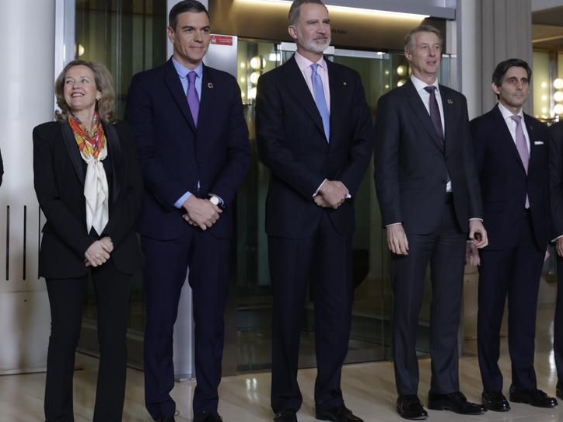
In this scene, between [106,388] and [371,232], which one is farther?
[371,232]

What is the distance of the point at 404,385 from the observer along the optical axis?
5053mm

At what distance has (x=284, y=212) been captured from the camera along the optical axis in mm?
4783

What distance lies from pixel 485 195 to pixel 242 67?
1.70 meters

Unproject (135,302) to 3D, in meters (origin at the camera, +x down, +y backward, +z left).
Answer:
(0.53, -6.33, 0.84)

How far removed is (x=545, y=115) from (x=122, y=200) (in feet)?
38.4

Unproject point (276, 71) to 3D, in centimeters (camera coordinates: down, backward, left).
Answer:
(-62, -481, 2)

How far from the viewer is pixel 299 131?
4.80 m

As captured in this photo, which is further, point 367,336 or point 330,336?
point 367,336

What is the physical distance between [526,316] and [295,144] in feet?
5.09

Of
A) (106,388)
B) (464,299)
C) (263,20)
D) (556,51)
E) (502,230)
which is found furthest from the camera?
(556,51)

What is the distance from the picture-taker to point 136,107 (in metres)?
4.51

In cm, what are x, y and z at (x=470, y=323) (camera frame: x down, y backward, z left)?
(83, -820, -140)

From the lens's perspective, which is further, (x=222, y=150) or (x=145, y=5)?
(x=145, y=5)

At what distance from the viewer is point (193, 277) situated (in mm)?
4564

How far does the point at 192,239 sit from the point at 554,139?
209 centimetres

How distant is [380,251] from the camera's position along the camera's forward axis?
6882mm

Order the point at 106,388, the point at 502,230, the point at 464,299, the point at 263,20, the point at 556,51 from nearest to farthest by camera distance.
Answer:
the point at 106,388 < the point at 502,230 < the point at 263,20 < the point at 464,299 < the point at 556,51

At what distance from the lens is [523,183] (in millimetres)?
5368

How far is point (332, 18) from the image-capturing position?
646 centimetres

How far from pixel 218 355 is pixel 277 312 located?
13.9 inches

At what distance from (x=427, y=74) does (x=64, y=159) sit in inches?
70.9

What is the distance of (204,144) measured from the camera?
4595mm
